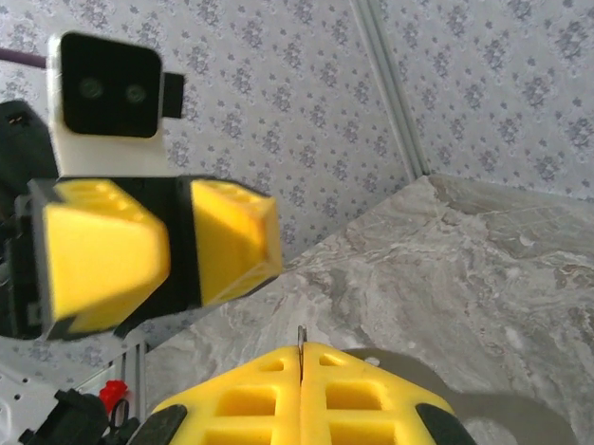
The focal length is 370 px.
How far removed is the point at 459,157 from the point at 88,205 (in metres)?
0.79

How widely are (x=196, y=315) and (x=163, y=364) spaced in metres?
0.14

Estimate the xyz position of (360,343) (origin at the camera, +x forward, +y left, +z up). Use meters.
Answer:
(0.504, -0.086, -0.164)

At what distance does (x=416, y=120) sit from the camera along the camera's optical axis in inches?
32.87

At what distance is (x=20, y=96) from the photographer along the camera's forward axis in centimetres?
58.8

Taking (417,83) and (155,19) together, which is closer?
(155,19)

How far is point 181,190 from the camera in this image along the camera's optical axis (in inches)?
7.07

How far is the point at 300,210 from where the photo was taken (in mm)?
823

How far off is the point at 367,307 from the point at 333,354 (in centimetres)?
49.6

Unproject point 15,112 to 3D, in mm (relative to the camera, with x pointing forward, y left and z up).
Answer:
(212, 163, 64)

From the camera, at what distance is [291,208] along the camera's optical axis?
814 millimetres

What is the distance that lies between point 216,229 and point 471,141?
2.310 feet

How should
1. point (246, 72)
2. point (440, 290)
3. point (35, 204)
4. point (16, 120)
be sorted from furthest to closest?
point (246, 72) → point (440, 290) → point (16, 120) → point (35, 204)

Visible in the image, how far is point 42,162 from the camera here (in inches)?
8.35

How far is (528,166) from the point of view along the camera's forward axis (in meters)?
0.64

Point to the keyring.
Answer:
[300, 334]

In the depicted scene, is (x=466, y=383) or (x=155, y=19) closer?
(x=466, y=383)

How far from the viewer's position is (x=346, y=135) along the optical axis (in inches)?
32.41
